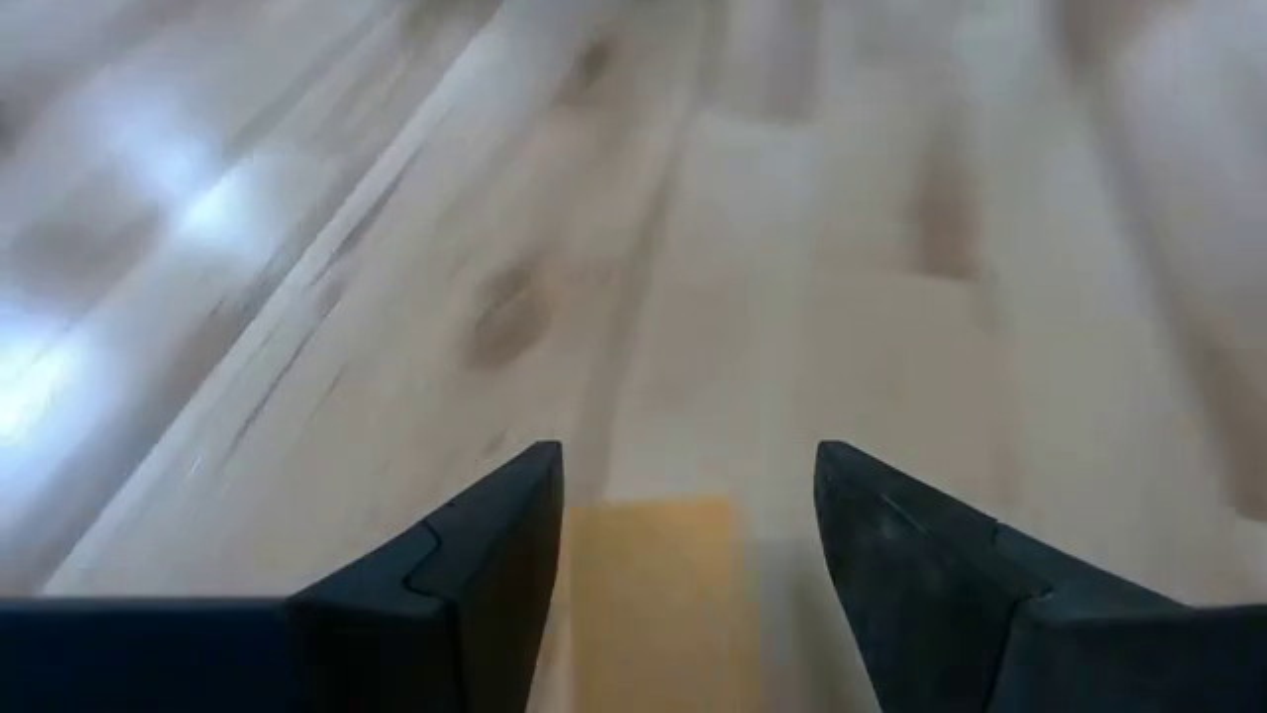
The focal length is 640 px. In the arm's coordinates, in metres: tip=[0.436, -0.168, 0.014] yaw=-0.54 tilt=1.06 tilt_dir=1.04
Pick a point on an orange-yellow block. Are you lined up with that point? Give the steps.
Orange-yellow block: at (654, 593)
Where the gripper would land if it went straight down: (692, 522)
Gap right in the picture ≈ -0.008 m
Gap up in the picture ≈ -0.014 m
Picture right, in the arm's axes = (cos(yaw), sin(yaw)) = (cos(-0.54), sin(-0.54)) = (0.858, -0.514)
Picture up, in the arm's axes = (-sin(yaw), cos(yaw)) = (0.514, 0.858)
Move = gap right × picture right + gap up × picture up = -0.008 × (0.858, -0.514) + (-0.014) × (0.514, 0.858) = (-0.014, -0.008) m
Goal = tip + move = (0.436, -0.168) + (-0.014, -0.008) = (0.422, -0.176) m
Length of the move = √((-0.014)² + (-0.008)²) = 0.016 m
Lined up (within 0.02 m)? 0.016 < 0.02, so yes
